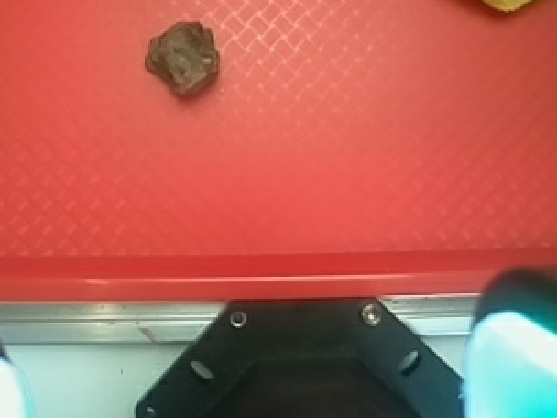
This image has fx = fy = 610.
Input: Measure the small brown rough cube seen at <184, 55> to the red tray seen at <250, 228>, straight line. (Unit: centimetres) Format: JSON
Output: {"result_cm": 8.5}
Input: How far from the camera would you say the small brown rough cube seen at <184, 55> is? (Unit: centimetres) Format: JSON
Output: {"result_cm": 25.3}
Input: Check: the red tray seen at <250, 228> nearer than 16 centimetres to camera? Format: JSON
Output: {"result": false}
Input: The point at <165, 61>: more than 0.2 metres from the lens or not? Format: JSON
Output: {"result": true}
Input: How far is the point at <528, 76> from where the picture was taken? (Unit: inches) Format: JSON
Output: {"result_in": 11.4}
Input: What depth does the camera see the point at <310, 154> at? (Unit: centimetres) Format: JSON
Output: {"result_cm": 28.6}
